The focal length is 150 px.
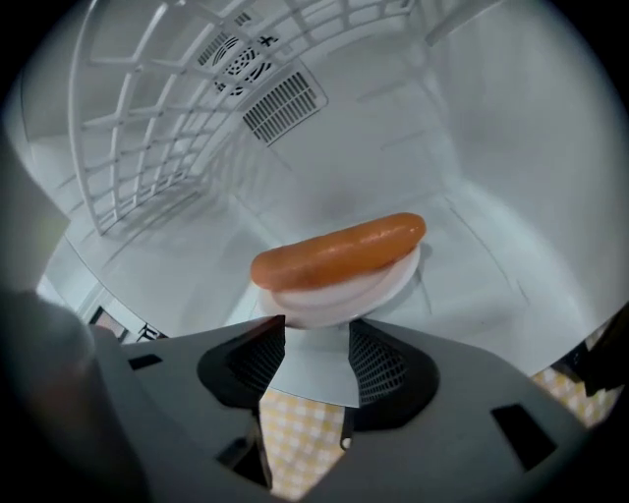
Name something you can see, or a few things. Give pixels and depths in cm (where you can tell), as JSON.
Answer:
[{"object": "orange sausage", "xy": [339, 245], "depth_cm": 11.3}, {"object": "plate", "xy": [343, 289]}]

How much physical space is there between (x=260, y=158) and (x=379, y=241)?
0.164 meters

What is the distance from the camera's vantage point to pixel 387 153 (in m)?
0.133

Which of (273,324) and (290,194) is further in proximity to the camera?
(290,194)

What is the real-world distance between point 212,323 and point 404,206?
28.1cm

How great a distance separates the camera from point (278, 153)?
0.502 feet

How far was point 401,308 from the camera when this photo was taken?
94 millimetres

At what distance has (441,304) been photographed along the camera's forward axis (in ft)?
0.258

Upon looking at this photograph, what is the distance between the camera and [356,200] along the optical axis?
0.571ft

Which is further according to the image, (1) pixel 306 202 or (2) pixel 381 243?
(1) pixel 306 202

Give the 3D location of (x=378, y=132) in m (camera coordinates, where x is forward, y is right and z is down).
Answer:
(0.121, 0.063, -0.117)

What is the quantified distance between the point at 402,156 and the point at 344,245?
0.120 metres

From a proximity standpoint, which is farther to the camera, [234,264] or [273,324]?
[234,264]

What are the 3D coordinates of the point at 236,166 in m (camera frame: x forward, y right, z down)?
(0.168, -0.105, -0.108)

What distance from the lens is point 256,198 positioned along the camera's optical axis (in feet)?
0.643

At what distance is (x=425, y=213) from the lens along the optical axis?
0.140 m

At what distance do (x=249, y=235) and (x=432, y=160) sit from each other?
0.279 meters

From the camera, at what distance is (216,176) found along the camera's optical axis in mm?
179
